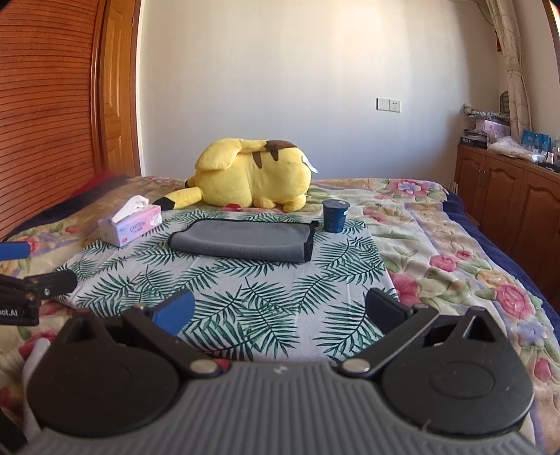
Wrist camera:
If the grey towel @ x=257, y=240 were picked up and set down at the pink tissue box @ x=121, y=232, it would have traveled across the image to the left.
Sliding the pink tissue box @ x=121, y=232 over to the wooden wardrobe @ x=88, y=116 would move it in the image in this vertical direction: up.
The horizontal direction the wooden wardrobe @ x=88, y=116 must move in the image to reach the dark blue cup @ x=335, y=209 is right.
